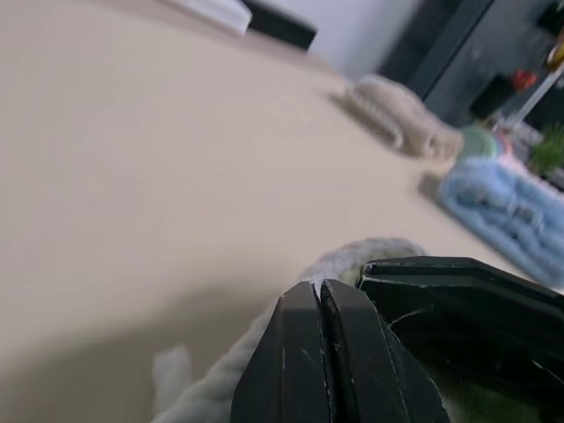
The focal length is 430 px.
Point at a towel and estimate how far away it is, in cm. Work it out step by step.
Position in the image: (379, 99)
Endpoints: (359, 83), (448, 159)
Span in pixels = √((448 - 359)² + (159 - 83)²) = 117 px
True span ≈ 14.5 cm
Distance = focal length × true span / span in pixels = 430 × 14.5 / 117 = 53.3 cm
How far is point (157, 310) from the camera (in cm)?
13.3
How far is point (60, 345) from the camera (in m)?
0.108
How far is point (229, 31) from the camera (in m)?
0.545
